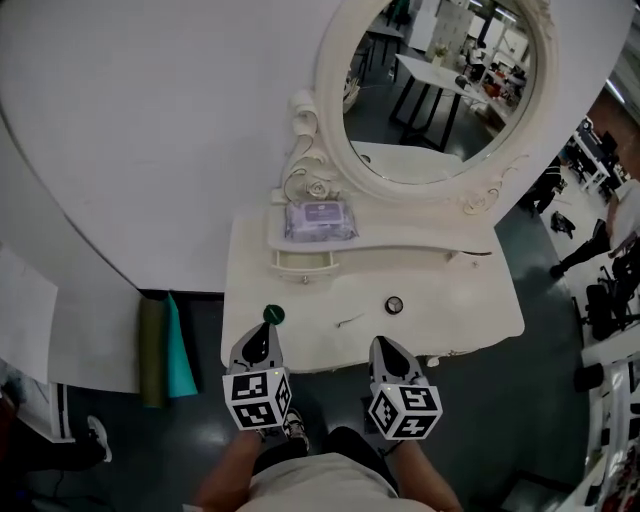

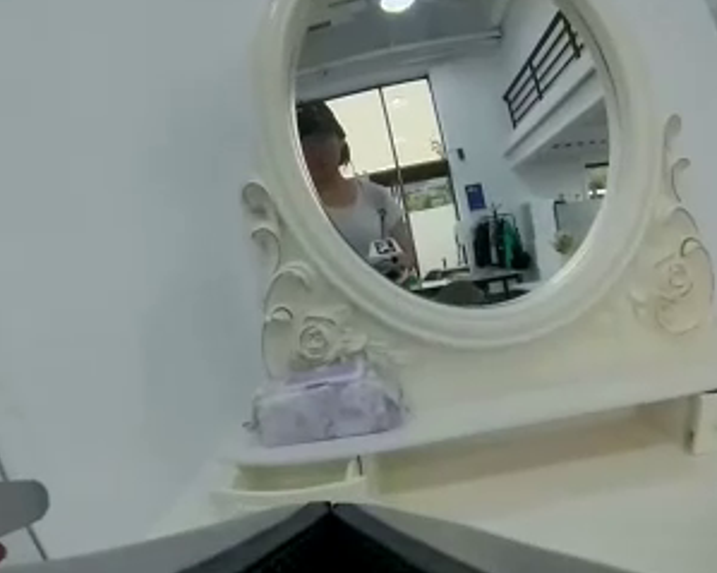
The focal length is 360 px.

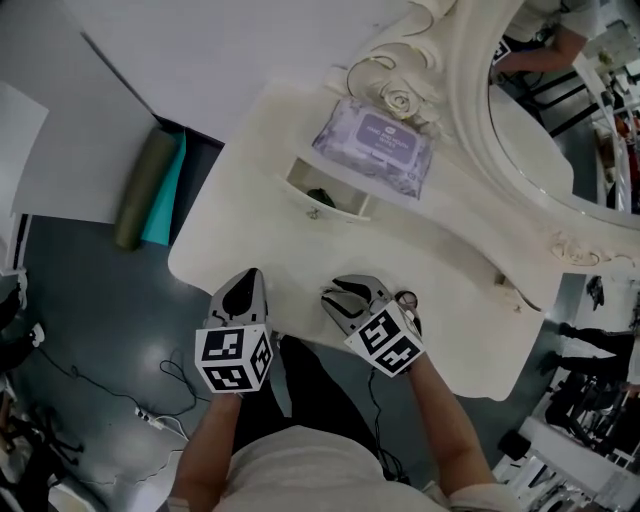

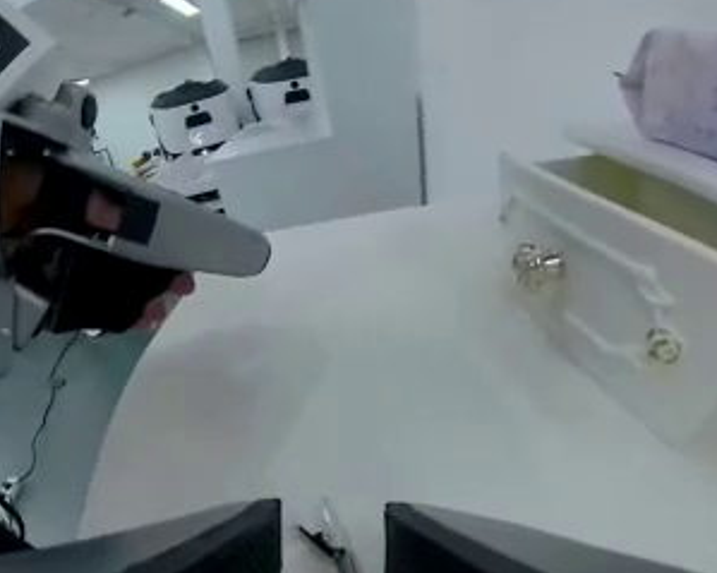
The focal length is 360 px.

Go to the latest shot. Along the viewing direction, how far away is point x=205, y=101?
Its depth is about 198 cm.
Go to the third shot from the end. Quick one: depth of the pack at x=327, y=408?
Approximately 37 cm.
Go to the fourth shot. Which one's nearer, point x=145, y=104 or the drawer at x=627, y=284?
I'd say the drawer at x=627, y=284.
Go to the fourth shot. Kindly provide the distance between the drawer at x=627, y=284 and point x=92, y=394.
Around 179 cm.
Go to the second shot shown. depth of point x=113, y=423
56 cm from the camera.
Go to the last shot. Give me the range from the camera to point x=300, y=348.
I'd estimate 20 cm.
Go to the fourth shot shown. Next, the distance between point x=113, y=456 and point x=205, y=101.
Just about 233 cm.
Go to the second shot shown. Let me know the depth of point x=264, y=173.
Maybe 46 cm.
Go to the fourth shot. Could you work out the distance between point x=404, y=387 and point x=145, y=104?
Roughly 606 cm.
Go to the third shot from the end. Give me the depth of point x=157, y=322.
It's about 54 cm away.
